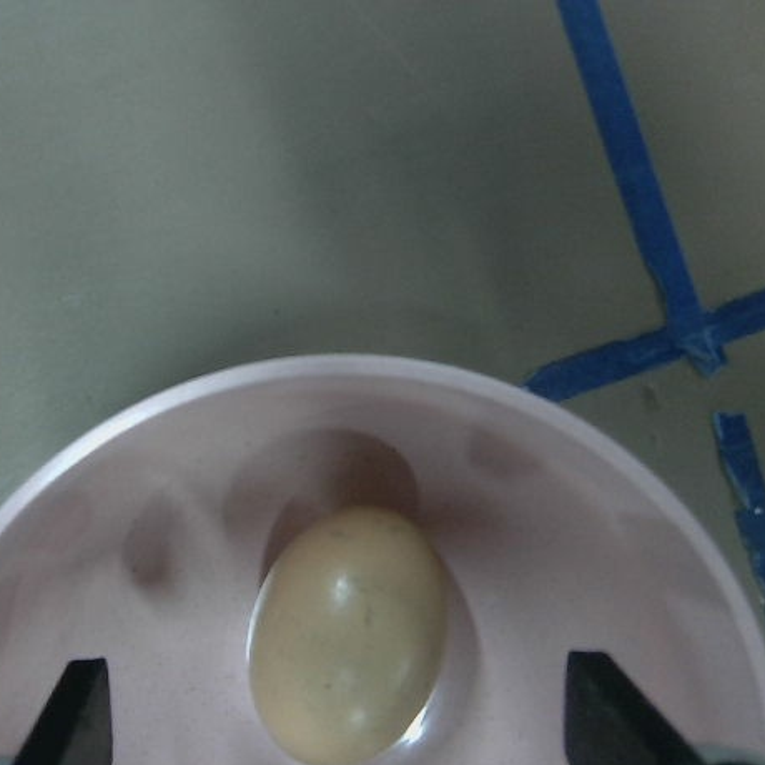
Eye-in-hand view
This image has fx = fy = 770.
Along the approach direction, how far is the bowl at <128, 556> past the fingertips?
24 mm.
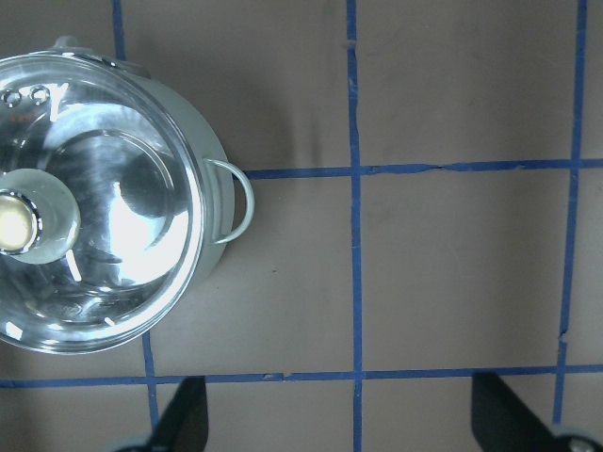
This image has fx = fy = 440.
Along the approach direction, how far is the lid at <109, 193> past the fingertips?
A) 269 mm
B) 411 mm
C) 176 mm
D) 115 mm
A
